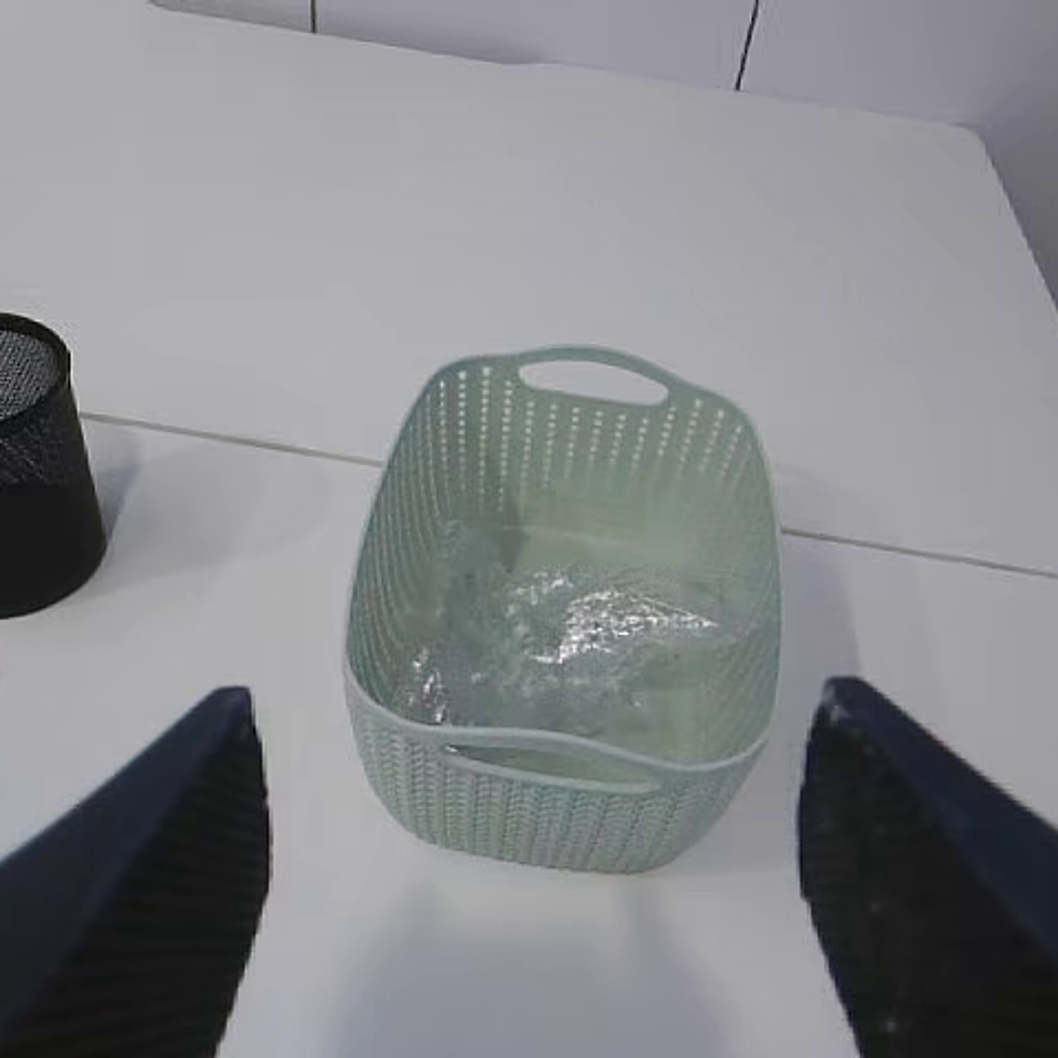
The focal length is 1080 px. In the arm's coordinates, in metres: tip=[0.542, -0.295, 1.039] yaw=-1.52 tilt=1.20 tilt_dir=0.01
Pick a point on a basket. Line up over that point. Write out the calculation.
Basket: pixel (571, 638)
Spot straight below the gripper: below the picture
Offset right in the picture: about 0.047 m
Offset up in the picture: about 0.191 m
Picture right, in the arm's axes = (cos(yaw), sin(yaw)) = (cos(-1.52), sin(-1.52)) = (0.051, -0.999)
Picture up, in the arm's axes = (-sin(yaw), cos(yaw)) = (0.999, 0.051)
Move = offset right * picture right + offset up * picture up = 0.047 * (0.051, -0.999) + 0.191 * (0.999, 0.051) = (0.193, -0.037) m
Goal = tip + move = (0.542, -0.295) + (0.193, -0.037) = (0.735, -0.332) m
Length of the move = sqrt(0.193^2 + (-0.037)^2) = 0.197 m
Lined up already (within 0.02 m)? 0.197 >= 0.02, so no
